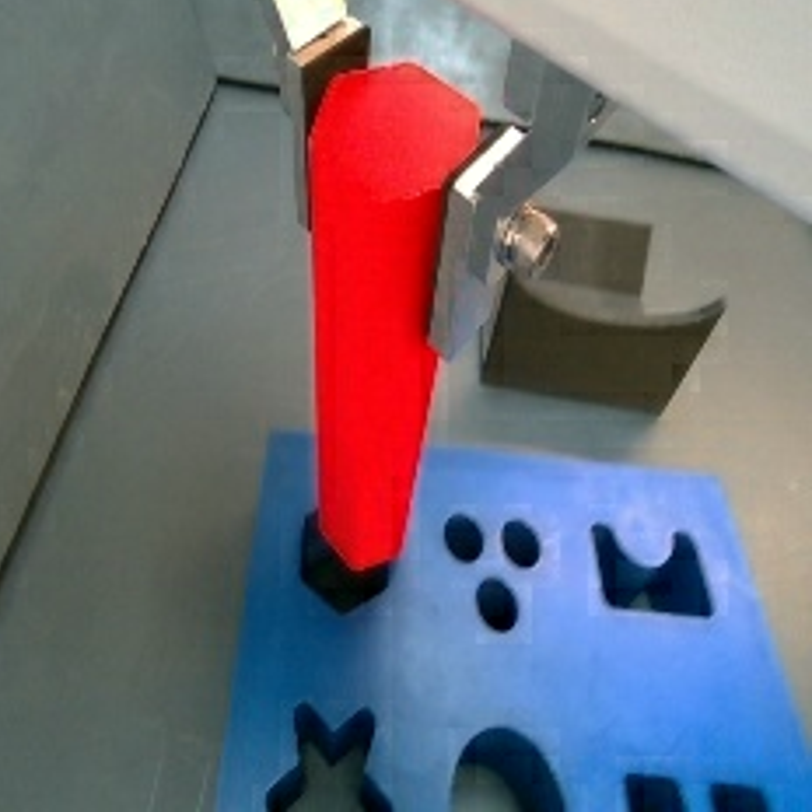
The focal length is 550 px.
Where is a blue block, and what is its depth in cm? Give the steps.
Position in the image: (589, 635)
Edge pixels: (246, 623), (764, 623)
Span in pixels = 764 - 246 = 518 px
Physical span ≈ 22.7 cm
Distance from the camera = focal length · physical span / span in pixels = 550 · 22.7 / 518 = 24.1 cm
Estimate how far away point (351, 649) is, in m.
0.227
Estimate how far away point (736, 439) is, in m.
0.351
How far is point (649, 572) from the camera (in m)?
0.254
